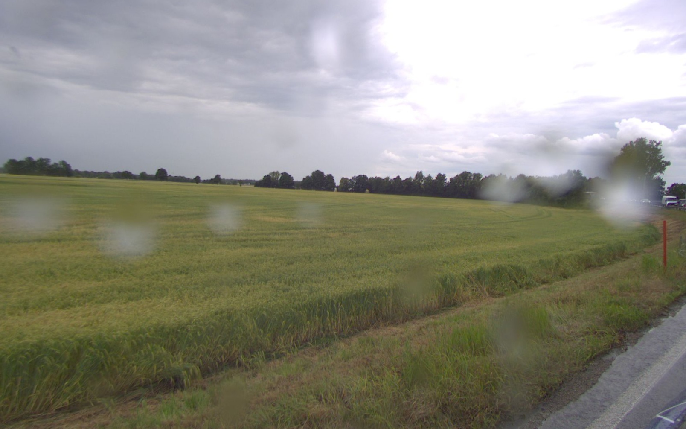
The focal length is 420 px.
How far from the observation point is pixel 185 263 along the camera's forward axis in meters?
11.3

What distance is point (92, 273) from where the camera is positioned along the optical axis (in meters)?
9.64

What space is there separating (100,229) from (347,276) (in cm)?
1389

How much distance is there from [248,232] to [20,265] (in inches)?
422

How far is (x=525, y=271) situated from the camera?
42.5ft

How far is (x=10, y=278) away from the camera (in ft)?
28.9

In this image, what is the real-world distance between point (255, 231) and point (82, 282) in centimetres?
1217

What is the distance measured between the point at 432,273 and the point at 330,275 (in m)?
2.46

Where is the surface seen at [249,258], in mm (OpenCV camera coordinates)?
(-2791, 1276, 12558)

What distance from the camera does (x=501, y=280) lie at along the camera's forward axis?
11.6 meters

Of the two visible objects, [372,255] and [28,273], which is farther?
[372,255]

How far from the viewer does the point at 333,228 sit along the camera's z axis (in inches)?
977

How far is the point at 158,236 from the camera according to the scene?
17378 millimetres

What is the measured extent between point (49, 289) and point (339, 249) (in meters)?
9.22

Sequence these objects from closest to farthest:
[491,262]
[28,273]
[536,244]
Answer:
[28,273] → [491,262] → [536,244]

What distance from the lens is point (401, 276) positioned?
10.6 meters

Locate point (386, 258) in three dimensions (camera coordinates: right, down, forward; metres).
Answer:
(1.44, 1.43, 14.22)

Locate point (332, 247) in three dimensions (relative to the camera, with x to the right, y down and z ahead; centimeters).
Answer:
(-38, 120, 1608)

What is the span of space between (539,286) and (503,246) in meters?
8.77

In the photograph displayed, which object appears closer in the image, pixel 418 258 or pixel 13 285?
pixel 13 285

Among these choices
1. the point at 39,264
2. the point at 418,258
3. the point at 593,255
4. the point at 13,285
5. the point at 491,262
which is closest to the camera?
the point at 13,285

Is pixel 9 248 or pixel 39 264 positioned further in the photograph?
pixel 9 248

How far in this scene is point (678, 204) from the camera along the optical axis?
79.4m
